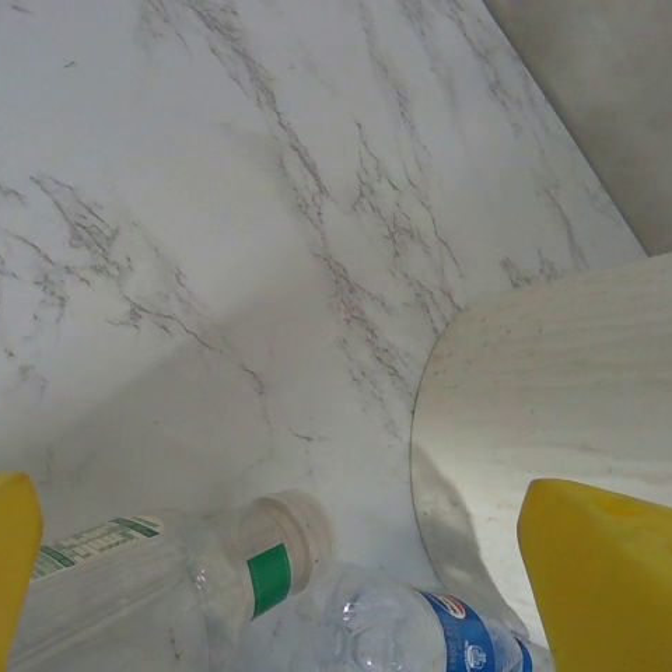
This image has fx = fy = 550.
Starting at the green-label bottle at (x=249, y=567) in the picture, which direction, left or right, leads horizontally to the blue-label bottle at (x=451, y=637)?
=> right
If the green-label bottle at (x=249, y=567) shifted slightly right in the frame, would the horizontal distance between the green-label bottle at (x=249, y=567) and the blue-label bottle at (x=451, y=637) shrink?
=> yes
